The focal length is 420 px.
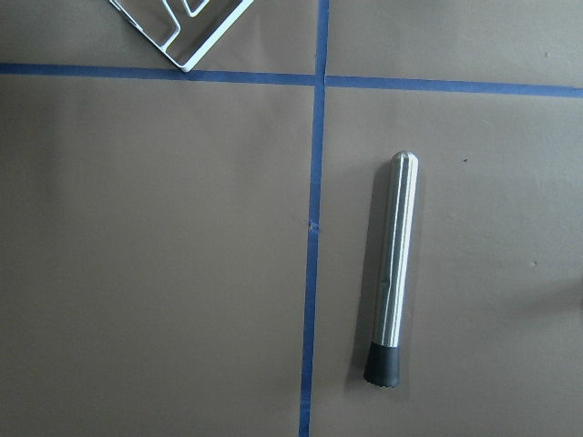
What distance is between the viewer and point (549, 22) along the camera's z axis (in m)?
0.38

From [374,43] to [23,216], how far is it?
1.167 feet

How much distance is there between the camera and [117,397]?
0.39 metres

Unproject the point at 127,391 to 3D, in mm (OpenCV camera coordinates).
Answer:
(-152, 158, 391)

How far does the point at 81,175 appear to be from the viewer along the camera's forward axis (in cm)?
38.4

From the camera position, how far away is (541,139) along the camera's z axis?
0.39m

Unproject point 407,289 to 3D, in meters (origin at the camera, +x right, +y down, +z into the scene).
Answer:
(0.107, 0.064, 0.391)

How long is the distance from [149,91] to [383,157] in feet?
0.72

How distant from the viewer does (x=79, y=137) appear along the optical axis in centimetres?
38.3

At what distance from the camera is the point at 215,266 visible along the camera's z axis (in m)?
0.39

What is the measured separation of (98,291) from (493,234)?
365 millimetres

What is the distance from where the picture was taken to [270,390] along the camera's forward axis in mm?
393

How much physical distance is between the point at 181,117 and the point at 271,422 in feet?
0.96

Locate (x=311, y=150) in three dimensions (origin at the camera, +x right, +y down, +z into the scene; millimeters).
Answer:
(17, -64, 385)

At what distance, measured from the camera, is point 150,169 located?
385mm

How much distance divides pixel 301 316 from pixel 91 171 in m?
0.23

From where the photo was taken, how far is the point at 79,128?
1.256 feet

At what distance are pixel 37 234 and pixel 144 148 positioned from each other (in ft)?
0.41
